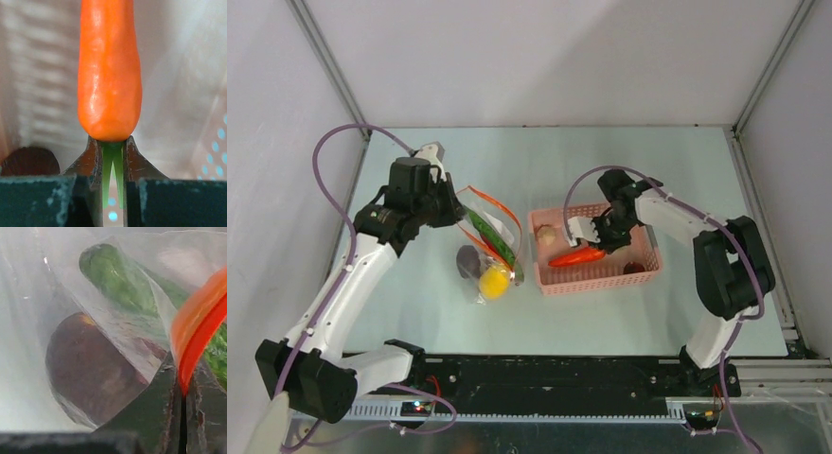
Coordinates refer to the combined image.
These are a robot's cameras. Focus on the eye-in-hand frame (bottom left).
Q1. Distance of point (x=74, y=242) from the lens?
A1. From the viewpoint of this photo, point (x=74, y=242) is 0.340m away.

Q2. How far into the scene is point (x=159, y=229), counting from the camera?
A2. Point (x=159, y=229) is at a depth of 0.350m.

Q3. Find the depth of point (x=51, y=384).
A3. Point (x=51, y=384) appears at a camera distance of 0.344m.

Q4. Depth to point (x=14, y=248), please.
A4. Looking through the camera, point (x=14, y=248) is about 0.334m away.

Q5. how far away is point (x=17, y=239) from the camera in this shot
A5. The camera's distance to point (x=17, y=239) comes out to 0.333m.

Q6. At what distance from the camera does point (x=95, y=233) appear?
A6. Point (x=95, y=233) is at a depth of 0.342m.

